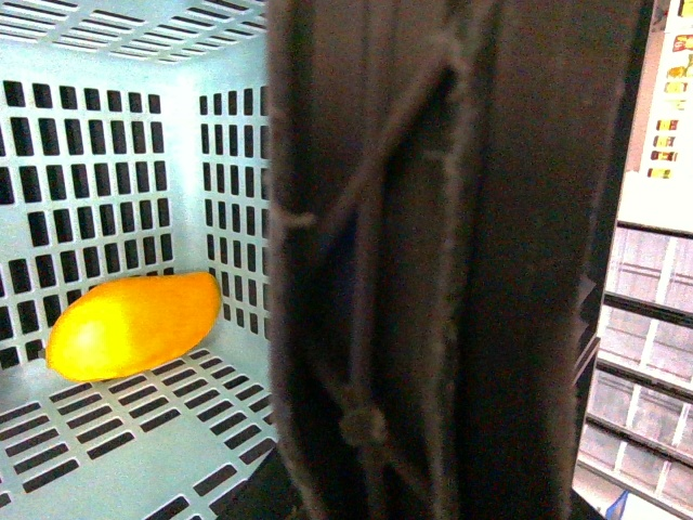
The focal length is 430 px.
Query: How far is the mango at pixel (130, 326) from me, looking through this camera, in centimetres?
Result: The camera is 27.6 cm from the mango at pixel (130, 326).
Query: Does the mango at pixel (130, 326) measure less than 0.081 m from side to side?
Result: Yes.
